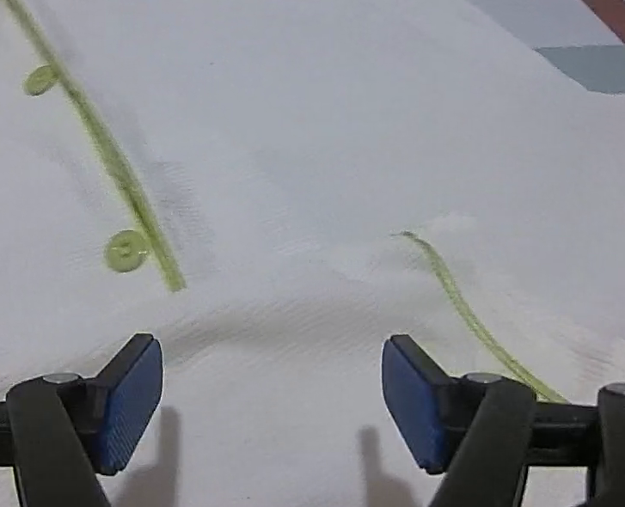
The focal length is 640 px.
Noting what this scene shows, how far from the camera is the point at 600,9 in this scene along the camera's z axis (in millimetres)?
487

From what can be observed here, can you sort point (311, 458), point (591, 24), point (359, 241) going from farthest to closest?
point (591, 24) → point (359, 241) → point (311, 458)

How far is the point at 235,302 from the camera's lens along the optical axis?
22.8 centimetres

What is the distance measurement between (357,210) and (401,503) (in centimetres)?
12.5

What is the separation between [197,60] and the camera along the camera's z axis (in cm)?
30.7

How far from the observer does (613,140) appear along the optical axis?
13.92 inches

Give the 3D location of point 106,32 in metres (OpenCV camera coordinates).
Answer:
(-0.105, -0.113, 0.305)

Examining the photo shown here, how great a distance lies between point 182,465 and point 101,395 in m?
0.095

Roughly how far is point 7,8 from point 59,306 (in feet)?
0.621

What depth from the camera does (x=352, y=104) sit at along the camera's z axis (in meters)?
0.317

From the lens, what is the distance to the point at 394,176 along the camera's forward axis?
0.964ft

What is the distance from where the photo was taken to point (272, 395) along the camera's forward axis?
0.214 m

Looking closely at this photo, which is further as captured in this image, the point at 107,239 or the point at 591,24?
the point at 591,24

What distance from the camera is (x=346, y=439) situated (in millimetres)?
211

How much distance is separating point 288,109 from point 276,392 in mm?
145

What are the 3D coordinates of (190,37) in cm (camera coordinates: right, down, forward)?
(-6.3, -11.2, 31.8)

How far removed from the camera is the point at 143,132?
269 millimetres

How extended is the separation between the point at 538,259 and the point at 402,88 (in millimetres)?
118

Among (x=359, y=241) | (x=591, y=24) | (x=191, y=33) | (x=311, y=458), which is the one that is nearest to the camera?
(x=311, y=458)

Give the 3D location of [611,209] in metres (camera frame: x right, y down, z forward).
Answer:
(0.159, -0.021, 0.315)

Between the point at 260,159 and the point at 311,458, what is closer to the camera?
the point at 311,458

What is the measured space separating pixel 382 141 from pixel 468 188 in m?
0.047

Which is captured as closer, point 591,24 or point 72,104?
point 72,104
